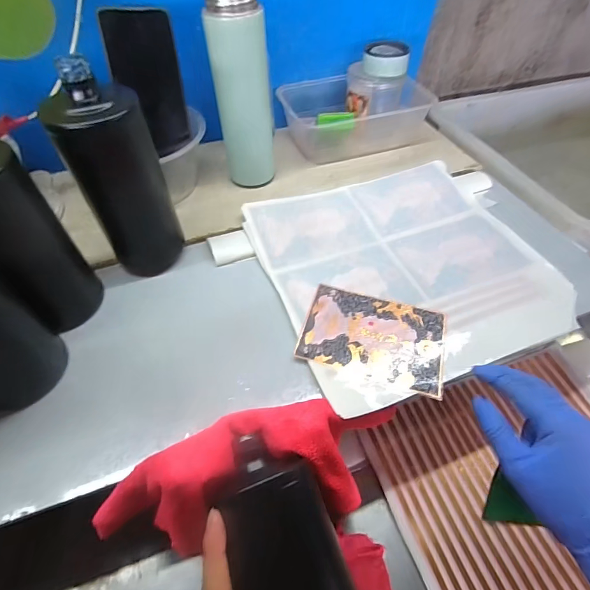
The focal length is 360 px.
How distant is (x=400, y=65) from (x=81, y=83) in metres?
0.423

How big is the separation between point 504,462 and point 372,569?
0.473 ft

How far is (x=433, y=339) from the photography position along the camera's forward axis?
1.167 ft

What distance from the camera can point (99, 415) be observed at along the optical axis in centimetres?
40.4

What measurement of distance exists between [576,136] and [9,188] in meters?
1.009

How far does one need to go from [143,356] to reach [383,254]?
0.310m

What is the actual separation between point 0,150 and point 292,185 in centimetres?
32.4

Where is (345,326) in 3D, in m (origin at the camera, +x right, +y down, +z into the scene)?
(0.051, 0.032, 0.365)

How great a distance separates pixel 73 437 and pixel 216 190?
0.339 metres

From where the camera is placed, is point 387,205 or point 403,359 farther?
point 387,205

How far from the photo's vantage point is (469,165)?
0.531 meters

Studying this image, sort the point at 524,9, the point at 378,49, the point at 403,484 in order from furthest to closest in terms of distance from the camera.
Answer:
the point at 524,9
the point at 378,49
the point at 403,484

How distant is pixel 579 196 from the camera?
2.358 feet

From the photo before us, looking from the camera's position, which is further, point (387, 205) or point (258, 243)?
point (387, 205)

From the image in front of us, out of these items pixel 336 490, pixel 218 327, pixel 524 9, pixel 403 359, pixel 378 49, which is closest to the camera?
pixel 336 490

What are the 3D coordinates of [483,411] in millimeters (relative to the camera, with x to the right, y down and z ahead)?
(148, 92, 286)

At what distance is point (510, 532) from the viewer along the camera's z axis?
0.353 m

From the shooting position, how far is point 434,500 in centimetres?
37.1

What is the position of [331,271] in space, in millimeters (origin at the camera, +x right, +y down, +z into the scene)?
(42, -26, 412)

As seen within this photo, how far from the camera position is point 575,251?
437 millimetres

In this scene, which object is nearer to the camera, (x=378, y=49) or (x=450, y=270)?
(x=450, y=270)

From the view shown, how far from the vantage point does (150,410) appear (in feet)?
1.442

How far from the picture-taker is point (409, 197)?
1.587ft
